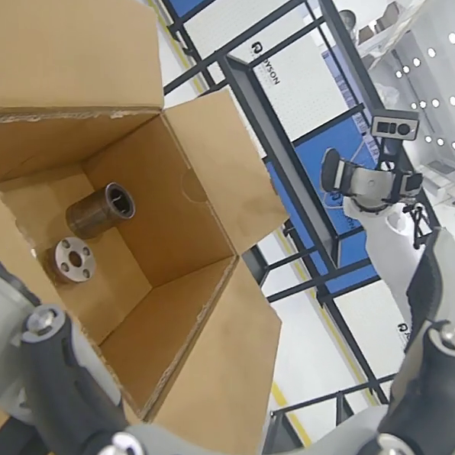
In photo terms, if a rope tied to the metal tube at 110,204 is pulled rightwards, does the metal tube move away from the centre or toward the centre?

Toward the centre.

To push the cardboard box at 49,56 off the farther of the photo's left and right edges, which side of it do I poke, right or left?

Left.

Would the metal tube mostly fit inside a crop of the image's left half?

Yes.

